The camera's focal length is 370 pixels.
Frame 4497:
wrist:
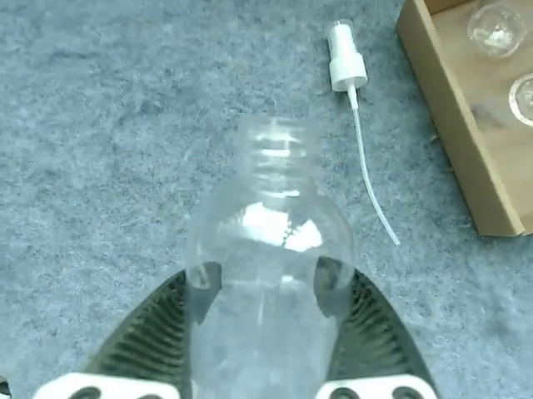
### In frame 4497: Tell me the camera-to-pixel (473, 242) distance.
Roughly 24 cm

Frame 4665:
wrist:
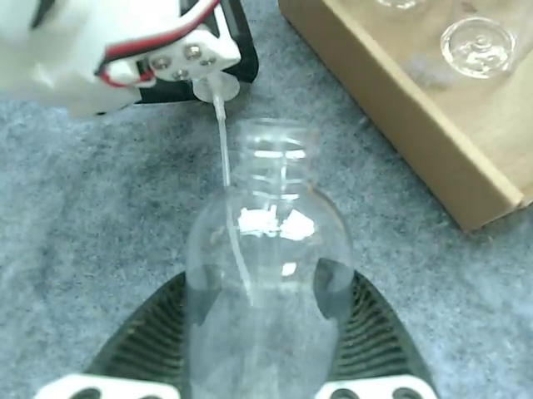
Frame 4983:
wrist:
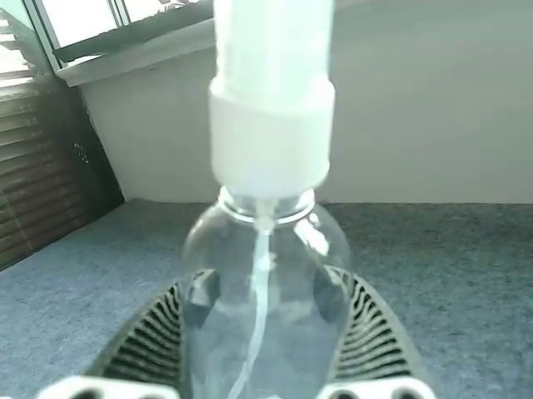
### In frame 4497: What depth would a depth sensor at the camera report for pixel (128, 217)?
Roughly 26 cm

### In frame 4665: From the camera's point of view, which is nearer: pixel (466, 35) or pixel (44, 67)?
Pixel (44, 67)

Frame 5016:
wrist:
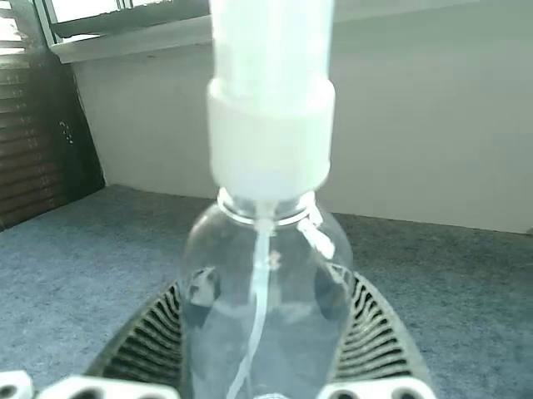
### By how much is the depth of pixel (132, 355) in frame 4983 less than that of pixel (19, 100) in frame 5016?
55 cm

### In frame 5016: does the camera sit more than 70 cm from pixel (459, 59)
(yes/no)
No

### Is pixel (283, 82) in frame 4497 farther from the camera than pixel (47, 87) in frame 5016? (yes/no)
No

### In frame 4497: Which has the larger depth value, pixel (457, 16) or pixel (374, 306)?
Pixel (457, 16)

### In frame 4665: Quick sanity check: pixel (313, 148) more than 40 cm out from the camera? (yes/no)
No

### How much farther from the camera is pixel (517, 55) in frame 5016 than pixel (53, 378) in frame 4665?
19 cm

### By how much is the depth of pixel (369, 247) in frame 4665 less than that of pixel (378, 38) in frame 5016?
24 cm

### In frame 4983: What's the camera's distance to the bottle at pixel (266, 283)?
Roughly 9 cm

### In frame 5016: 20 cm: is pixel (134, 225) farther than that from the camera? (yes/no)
Yes

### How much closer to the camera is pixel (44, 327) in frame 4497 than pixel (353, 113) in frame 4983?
21 cm

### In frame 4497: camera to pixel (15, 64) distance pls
Roughly 27 cm

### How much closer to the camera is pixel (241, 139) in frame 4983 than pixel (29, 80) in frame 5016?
56 cm

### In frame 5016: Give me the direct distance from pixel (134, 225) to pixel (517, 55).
Roughly 51 cm

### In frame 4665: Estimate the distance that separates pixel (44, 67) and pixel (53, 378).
Roughly 13 cm

